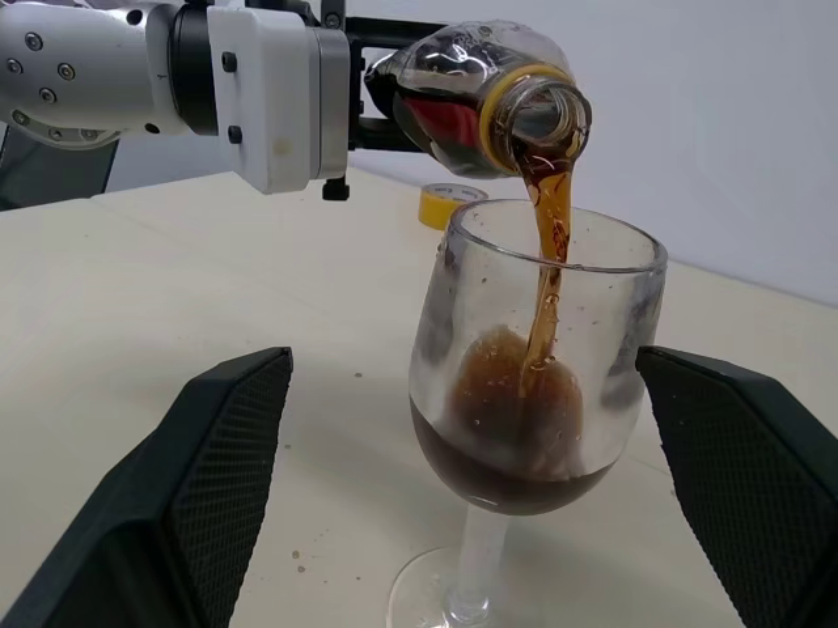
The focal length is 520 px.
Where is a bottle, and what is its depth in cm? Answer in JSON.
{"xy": [478, 92], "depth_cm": 13.5}
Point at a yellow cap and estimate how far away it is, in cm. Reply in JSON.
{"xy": [440, 199], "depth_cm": 62.7}
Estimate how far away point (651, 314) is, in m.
0.142
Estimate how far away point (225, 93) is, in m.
0.168
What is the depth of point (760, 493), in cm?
6.7
